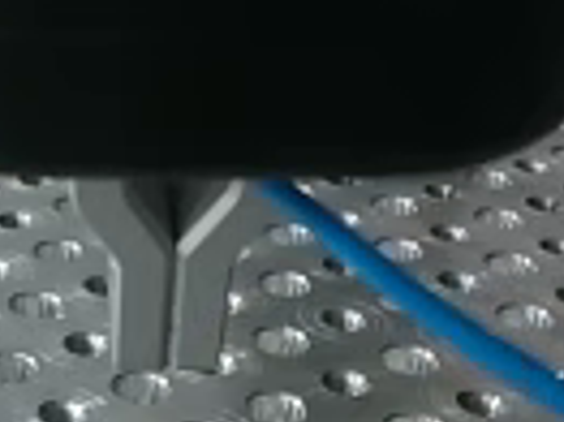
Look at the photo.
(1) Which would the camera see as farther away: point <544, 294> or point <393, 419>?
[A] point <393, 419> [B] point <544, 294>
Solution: [B]
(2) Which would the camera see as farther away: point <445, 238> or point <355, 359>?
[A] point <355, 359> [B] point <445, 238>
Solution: [B]
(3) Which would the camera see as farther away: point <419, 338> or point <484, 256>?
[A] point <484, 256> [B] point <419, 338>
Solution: [A]
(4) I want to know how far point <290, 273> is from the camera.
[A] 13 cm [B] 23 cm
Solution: [B]
